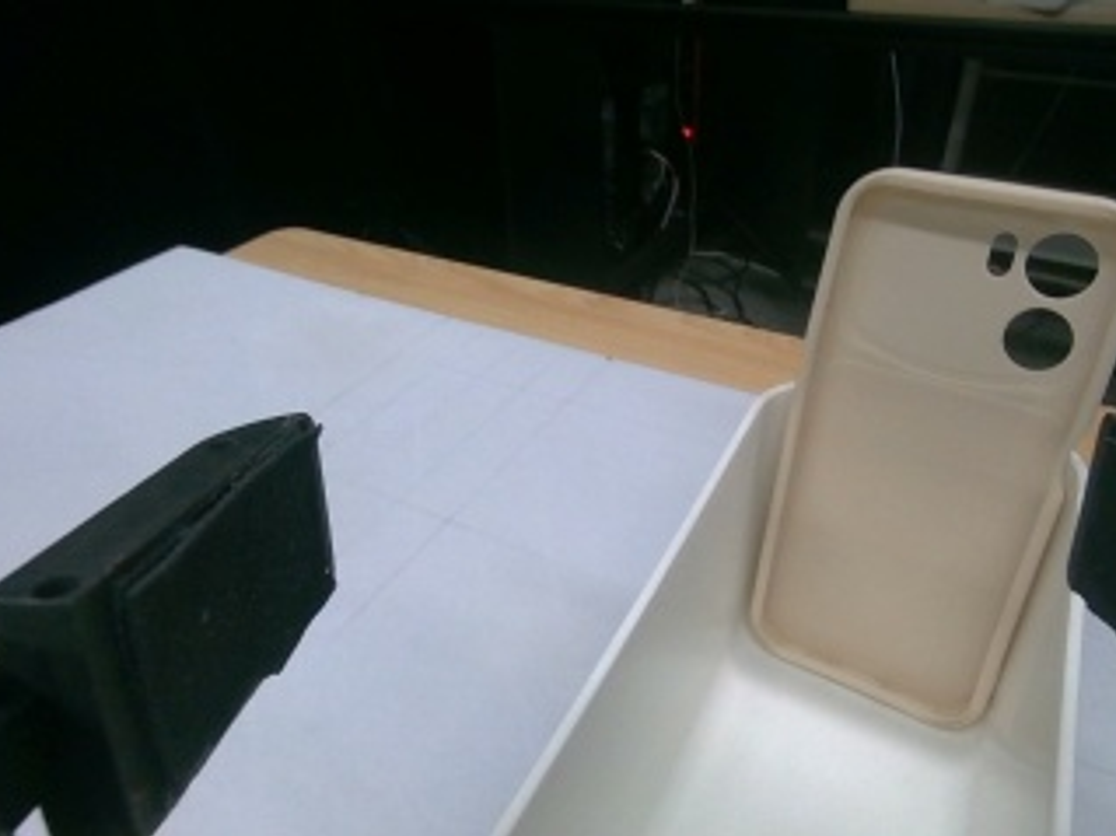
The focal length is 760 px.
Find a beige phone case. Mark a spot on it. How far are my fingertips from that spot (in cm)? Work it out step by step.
Where the fingertips would meet: pixel (694, 463), depth: about 11.2 cm
Beige phone case: pixel (942, 411), depth: about 23.1 cm
Forward = object depth - fingertip depth = 23.1 - 11.2 = 11.9 cm
Right of the fingertips: about 8.5 cm
Down from the fingertips: about -0.9 cm
Total distance = sqrt(forward^2 + right^2 + down^2) = sqrt(11.9^2 + 8.5^2 + (-0.9)^2) = 14.7 cm
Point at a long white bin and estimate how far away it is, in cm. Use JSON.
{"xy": [715, 743], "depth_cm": 25.1}
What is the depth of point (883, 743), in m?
0.25
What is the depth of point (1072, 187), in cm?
149.1
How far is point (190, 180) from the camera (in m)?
1.34
